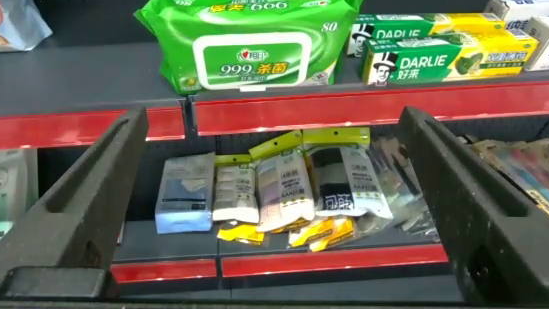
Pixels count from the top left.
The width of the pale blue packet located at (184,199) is 4.6 inches.
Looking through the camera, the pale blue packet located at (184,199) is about 28.5 inches away.
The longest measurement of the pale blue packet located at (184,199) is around 7.0 inches.
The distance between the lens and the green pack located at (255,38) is 12.3 inches.
